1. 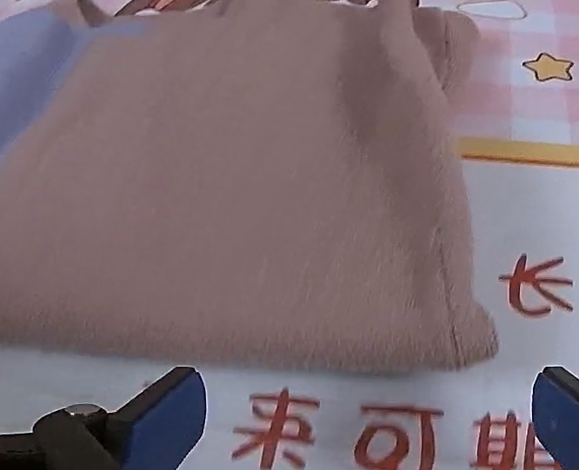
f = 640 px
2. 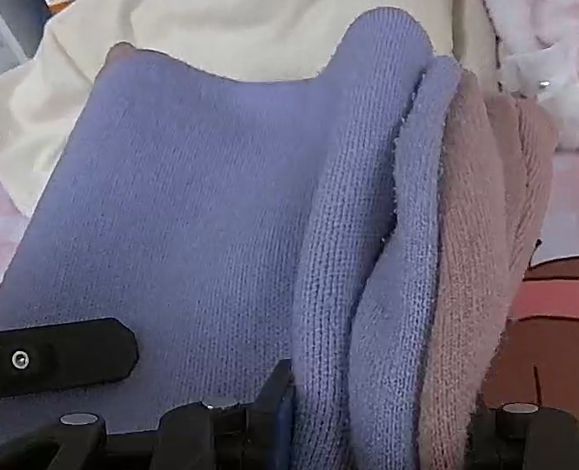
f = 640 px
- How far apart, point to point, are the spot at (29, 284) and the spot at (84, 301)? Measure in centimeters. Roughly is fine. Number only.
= 2
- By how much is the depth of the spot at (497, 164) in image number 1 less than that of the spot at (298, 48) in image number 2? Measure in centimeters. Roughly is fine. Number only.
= 7
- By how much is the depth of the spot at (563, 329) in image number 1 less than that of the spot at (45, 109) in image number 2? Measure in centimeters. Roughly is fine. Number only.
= 20
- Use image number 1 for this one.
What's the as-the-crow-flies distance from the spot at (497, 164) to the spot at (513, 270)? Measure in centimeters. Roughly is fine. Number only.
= 6
